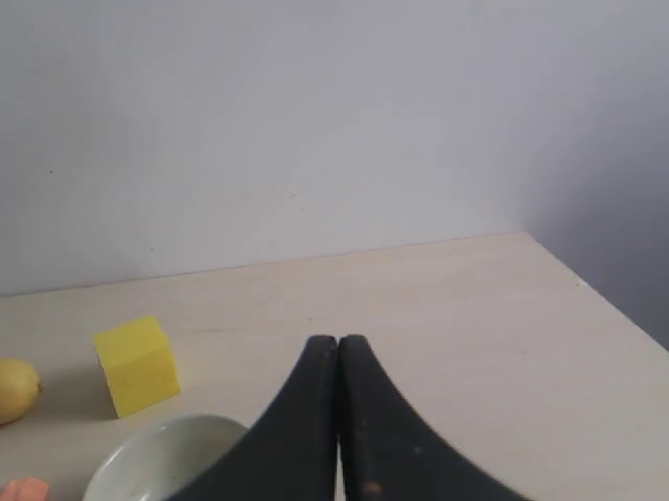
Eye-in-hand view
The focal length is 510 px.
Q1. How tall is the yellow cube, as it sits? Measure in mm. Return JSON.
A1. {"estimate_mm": 60}

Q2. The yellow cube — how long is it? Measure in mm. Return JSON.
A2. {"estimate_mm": 80}

